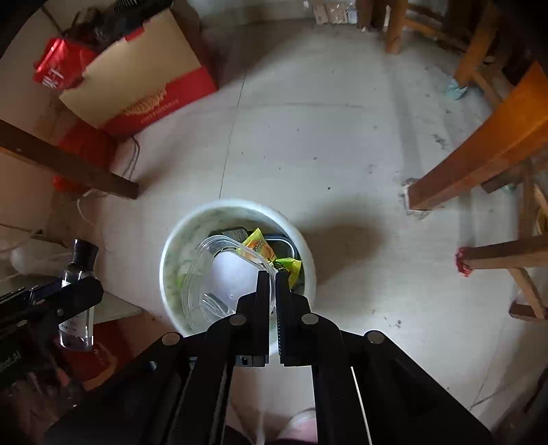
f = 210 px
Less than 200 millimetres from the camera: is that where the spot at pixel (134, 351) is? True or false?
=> False
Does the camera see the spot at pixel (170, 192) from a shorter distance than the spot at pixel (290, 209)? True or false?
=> False
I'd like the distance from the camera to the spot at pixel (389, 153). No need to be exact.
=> 361 millimetres or so.
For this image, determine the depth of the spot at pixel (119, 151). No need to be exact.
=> 523 millimetres or so.
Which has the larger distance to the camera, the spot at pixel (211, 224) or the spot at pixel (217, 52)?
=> The spot at pixel (217, 52) is farther.
